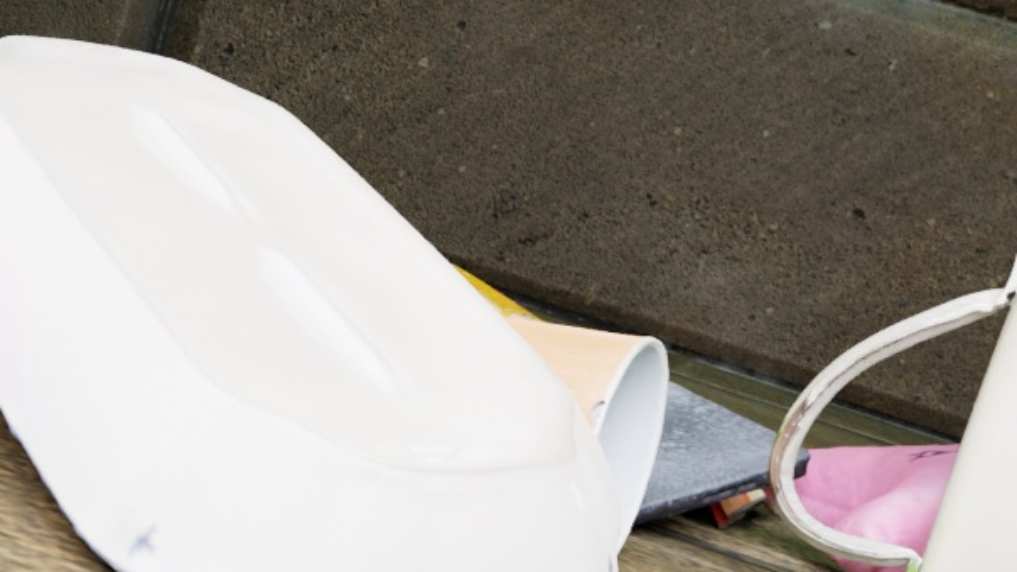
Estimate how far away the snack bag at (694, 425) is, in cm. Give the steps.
Edges: (460, 271), (774, 436)
True size ≈ 17.9 cm
Size in the image = √((774 - 460)² + (436 - 271)²) = 355 px
Focal length ≈ 1550 px
Depth = focal length · true size / size in the image = 1550 · 17.9 / 355 = 78.2 cm
